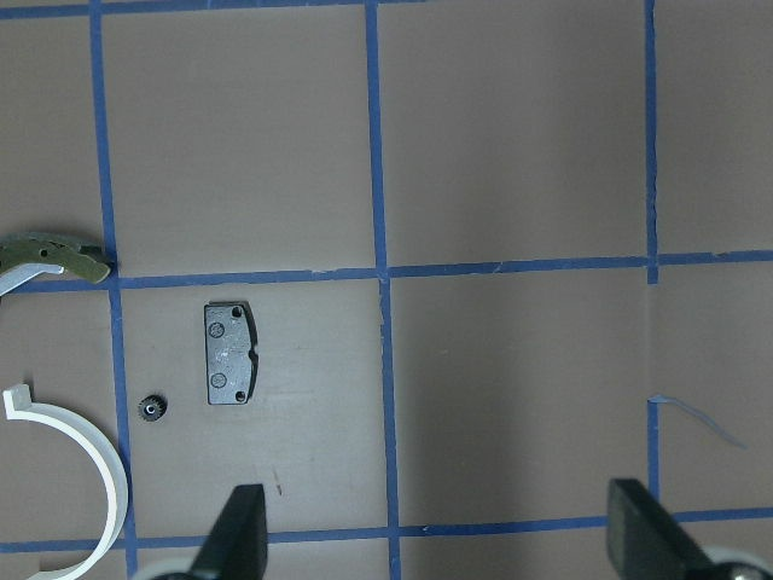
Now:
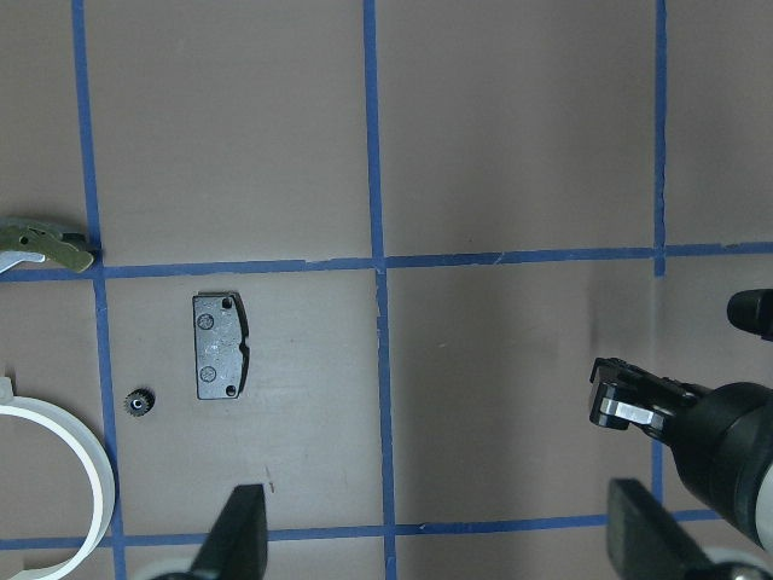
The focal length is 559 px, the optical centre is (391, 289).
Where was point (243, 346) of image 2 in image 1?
[252, 353]
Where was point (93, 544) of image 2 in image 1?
[107, 545]
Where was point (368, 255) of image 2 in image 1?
[372, 265]
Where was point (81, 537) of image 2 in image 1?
[94, 539]
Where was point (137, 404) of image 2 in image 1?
[150, 409]
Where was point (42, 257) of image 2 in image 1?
[61, 269]
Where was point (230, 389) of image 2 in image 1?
[239, 395]
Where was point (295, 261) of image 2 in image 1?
[302, 271]
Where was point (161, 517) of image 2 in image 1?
[172, 520]
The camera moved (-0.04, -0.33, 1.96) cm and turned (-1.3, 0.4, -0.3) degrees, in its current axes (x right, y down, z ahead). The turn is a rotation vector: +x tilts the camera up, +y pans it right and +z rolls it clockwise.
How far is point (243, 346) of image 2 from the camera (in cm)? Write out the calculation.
In image 1: (252, 353)
Lens distortion: small
Corrected for the turn = (252, 353) rotated by (1.3, -0.4, 0.3) degrees = (248, 340)
Shift in y = 340 − 346 = -6 px, too small to triangulate
Estimated depth ≈ 47.7 cm
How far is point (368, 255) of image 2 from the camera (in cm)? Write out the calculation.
In image 1: (372, 265)
Lens distortion: small
Corrected for the turn = (372, 265) rotated by (1.3, -0.4, 0.3) degrees = (368, 252)
Shift in y = 252 − 255 = -3 px, too small to triangulate
Estimated depth ≈ 47.9 cm
